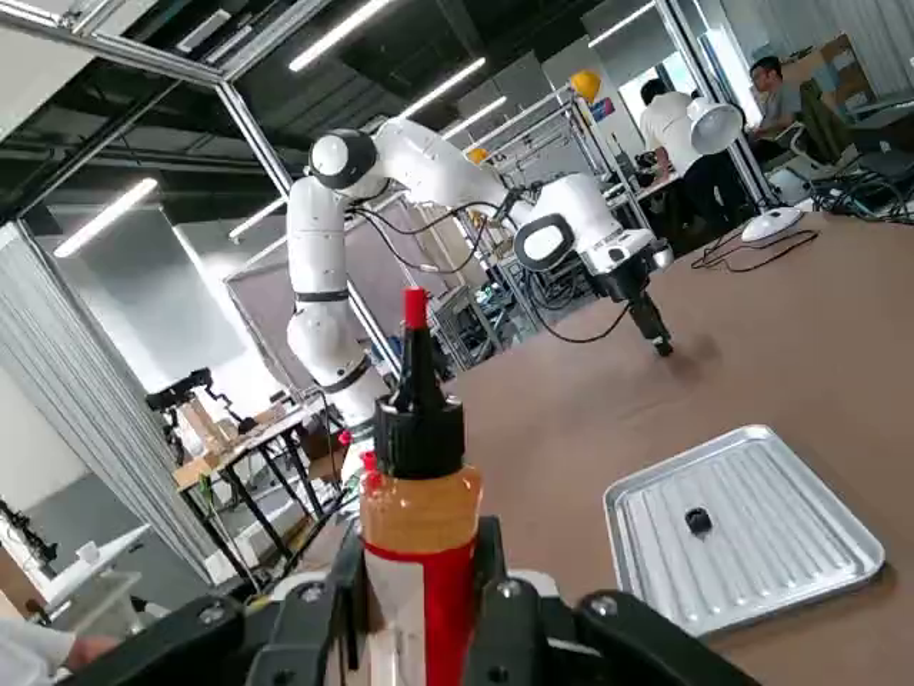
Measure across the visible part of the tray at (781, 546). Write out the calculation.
True span ≈ 20.0 cm
Opposite edges: (616, 571), (834, 494)
Span in the image = √((834 − 616)² + (571 − 494)²) = 231 px
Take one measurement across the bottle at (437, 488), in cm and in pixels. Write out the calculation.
True span ≈ 2.7 cm
Opposite edges: (362, 484), (480, 491)
Span in the image = √((480 − 362)² + (491 − 484)²) = 118 px
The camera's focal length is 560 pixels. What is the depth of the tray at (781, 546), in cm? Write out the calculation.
Depth = focal length × true span / span in the image = 560 × 20.0 / 231 = 48.5 cm
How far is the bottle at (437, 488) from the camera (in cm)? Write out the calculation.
Depth = focal length × true span / span in the image = 560 × 2.7 / 118 = 12.8 cm
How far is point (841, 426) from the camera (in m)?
0.553
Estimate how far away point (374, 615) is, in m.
0.127
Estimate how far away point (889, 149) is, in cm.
116.3
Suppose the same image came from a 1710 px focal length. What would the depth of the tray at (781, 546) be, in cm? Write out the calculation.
Depth = focal length × true span / span in the image = 1710 × 20.0 / 231 = 148.1 cm
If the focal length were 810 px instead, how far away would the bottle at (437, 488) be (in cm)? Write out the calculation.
Depth = focal length × true span / span in the image = 810 × 2.7 / 118 = 18.5 cm
